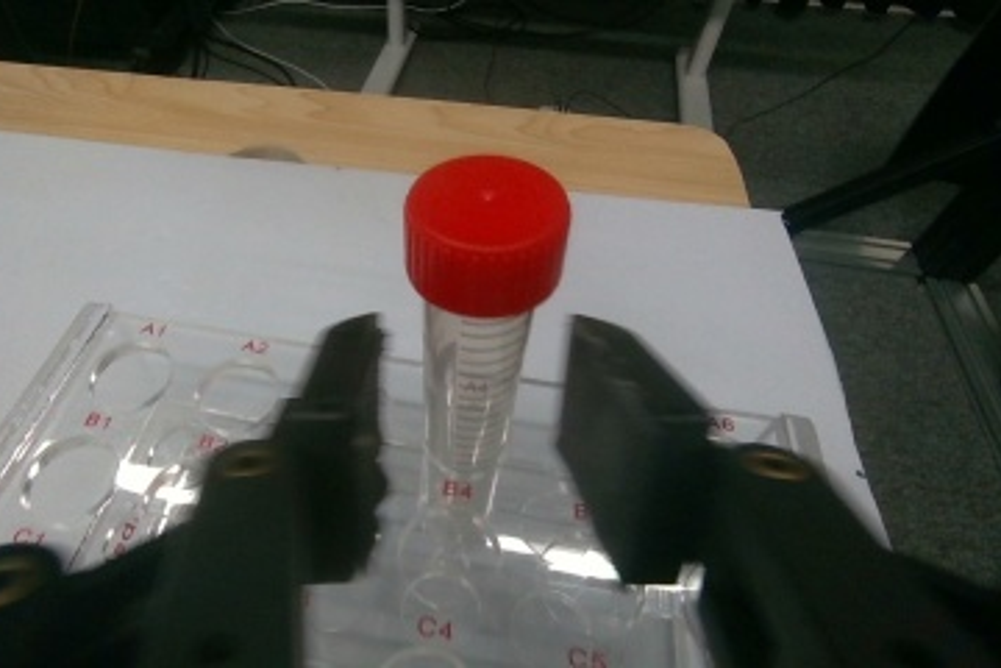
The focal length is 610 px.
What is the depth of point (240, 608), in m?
0.05
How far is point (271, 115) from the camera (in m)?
0.35
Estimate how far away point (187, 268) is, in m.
0.24
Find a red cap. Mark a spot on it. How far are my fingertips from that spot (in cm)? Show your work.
Where the fingertips would meet: at (461, 368), depth ≈ 11.2 cm
Red cap: at (485, 201), depth ≈ 7.3 cm
Forward = object depth - fingertip depth = 7.3 - 11.2 = -3.9 cm
Right of the fingertips ≈ 0.0 cm
Down from the fingertips ≈ -2.2 cm
Straight-line distance = √(forward² + right² + down²) = √((-3.9)² + 0.0² + (-2.2)²) = 4.5 cm
